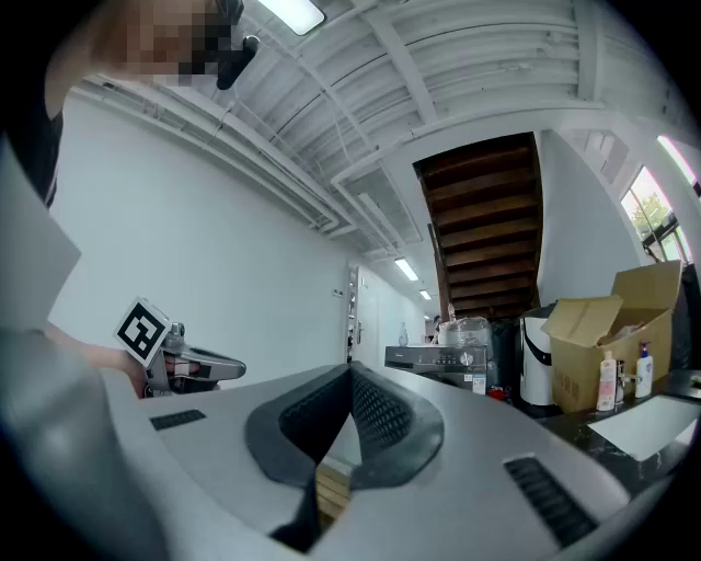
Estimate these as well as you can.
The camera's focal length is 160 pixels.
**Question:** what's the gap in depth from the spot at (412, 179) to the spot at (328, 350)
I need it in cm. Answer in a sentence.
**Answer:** My estimate is 42 centimeters.

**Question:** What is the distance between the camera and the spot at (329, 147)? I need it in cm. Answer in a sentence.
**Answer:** It's about 132 centimeters away.

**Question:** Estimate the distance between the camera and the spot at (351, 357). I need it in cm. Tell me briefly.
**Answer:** Approximately 231 centimeters.

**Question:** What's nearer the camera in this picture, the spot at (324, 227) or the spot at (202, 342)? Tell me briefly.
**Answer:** The spot at (202, 342), it seems.

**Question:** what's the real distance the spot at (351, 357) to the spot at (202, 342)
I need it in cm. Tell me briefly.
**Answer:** About 190 centimeters, straight-line.

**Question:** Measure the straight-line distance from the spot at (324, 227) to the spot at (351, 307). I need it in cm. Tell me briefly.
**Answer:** About 121 centimeters.

